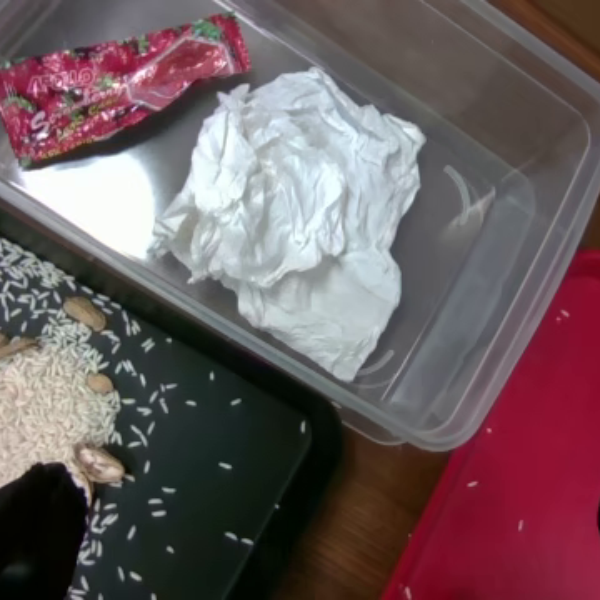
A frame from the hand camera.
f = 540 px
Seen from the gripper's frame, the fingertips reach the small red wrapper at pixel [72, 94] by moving 14 centimetres to the left, 5 centimetres up and 24 centimetres forward.
